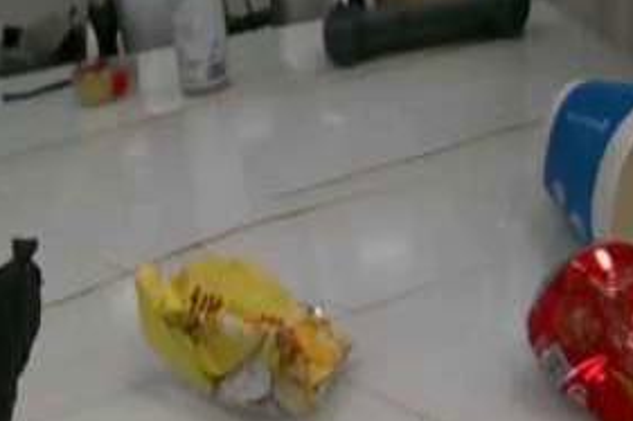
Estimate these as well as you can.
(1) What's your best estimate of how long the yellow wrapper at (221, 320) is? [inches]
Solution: ~4 inches
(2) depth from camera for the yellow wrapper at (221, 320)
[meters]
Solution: ~0.32 meters
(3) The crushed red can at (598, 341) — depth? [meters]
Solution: ~0.29 meters
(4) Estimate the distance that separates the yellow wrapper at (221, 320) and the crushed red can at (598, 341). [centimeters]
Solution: ~16 centimeters
